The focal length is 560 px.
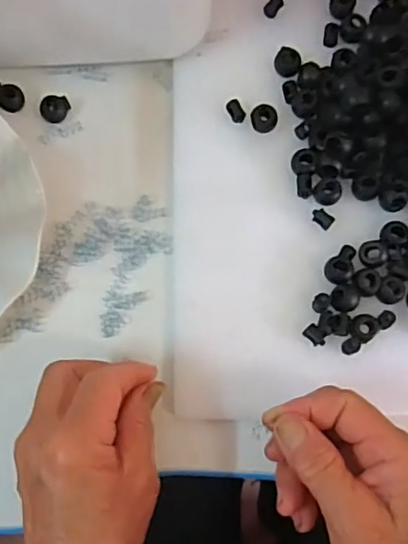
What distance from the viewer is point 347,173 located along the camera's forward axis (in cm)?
37.6

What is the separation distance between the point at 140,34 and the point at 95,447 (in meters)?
0.263

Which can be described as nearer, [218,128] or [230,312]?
[230,312]

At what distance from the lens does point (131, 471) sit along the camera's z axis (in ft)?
0.904

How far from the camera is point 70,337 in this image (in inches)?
14.16

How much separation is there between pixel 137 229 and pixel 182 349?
87 millimetres

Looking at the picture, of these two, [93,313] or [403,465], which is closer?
[403,465]

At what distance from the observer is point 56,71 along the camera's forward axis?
0.416 metres

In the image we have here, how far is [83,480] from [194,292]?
0.141m

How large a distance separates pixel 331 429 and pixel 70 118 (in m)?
0.270

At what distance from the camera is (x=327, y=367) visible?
34.3 centimetres

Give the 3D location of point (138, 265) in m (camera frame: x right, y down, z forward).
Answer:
(-0.043, -0.002, 0.371)

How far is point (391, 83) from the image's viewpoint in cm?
35.8

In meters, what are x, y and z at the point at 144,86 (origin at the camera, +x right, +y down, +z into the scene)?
(-0.041, -0.126, 0.411)

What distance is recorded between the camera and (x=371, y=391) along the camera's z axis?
1.115 ft

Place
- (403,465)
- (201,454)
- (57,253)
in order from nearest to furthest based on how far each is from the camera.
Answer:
(403,465) → (201,454) → (57,253)

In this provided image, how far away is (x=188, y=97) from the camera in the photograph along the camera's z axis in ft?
1.291

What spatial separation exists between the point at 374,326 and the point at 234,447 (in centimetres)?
11.4

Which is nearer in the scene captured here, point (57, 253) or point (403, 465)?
point (403, 465)

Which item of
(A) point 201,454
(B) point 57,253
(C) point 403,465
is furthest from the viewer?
(B) point 57,253

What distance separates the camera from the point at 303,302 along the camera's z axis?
0.350 meters

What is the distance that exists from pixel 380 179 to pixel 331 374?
0.129 metres

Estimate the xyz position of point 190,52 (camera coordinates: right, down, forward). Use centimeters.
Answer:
(-0.9, -14.7, 40.7)
